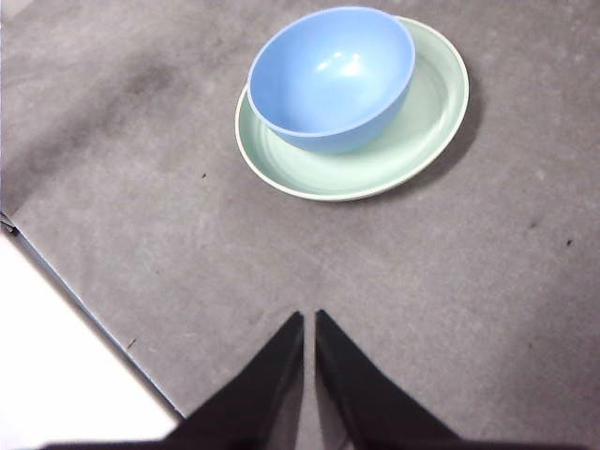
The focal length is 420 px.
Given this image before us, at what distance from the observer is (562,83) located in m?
0.347

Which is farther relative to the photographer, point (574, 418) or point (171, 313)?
point (171, 313)

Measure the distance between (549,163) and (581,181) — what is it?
0.082ft

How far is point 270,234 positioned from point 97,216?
182 mm

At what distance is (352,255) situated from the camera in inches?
12.77

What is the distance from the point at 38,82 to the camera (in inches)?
21.21

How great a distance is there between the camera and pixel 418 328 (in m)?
0.288

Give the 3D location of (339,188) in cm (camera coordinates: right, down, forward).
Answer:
(2.6, -2.9, 34.5)

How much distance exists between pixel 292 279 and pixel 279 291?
0.013 m

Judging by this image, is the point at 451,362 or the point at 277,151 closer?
the point at 451,362

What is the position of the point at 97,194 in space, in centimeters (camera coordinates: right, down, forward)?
(-20.9, -2.9, 42.3)

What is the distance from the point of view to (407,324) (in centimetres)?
29.1

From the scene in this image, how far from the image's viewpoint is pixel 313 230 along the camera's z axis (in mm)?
344

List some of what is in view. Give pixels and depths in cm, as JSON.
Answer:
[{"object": "desk", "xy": [488, 282], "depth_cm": 29.0}, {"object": "green plate", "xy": [427, 116], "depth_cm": 35.6}, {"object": "blue bowl", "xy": [331, 77], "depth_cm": 39.6}]

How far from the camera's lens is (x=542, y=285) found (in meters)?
0.281

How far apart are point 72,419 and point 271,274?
186mm

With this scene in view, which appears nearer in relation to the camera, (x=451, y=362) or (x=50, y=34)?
(x=451, y=362)

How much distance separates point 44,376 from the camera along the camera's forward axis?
345mm
